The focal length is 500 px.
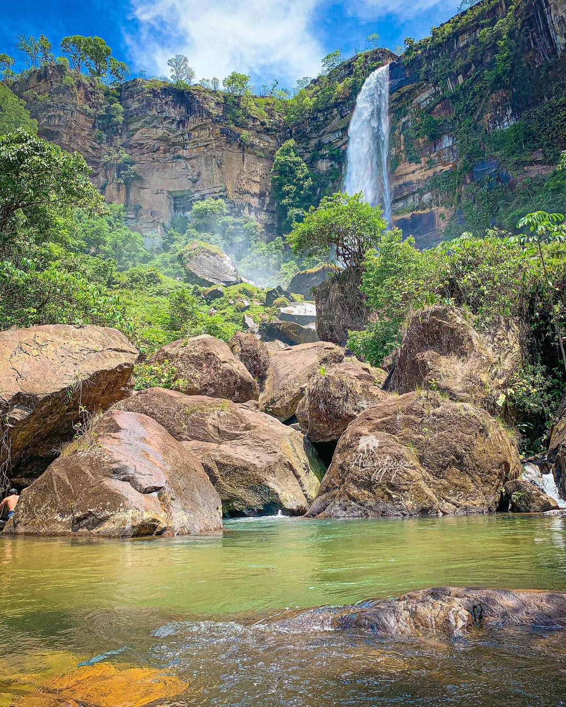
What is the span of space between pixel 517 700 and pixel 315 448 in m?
9.72

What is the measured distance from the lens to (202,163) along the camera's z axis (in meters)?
56.1

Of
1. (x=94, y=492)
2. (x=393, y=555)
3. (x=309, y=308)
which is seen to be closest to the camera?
(x=393, y=555)

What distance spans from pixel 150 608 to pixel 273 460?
6231mm

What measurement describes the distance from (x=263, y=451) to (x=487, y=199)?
109 ft

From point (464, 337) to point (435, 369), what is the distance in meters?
1.13

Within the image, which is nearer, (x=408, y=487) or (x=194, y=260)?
(x=408, y=487)

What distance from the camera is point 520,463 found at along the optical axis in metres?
8.55

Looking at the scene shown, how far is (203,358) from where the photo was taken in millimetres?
12984

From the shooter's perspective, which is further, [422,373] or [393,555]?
[422,373]

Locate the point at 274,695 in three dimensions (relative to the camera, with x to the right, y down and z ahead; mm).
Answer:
(-27, 1129, 1640)

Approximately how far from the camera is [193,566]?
161 inches

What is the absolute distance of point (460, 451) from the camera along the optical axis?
789cm

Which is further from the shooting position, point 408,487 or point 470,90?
point 470,90

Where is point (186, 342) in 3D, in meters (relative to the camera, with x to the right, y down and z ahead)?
(-2.62, -0.29, 13.46)

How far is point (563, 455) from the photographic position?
301 inches

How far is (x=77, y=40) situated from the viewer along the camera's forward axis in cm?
5684

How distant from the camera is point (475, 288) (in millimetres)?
11812

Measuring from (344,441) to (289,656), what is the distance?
21.3 ft

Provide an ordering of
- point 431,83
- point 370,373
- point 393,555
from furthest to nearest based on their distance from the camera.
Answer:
1. point 431,83
2. point 370,373
3. point 393,555

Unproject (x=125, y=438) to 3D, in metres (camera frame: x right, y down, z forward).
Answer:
(-2.27, 1.22, 7.16)

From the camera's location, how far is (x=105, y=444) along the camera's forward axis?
22.3ft

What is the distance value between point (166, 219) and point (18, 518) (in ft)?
174
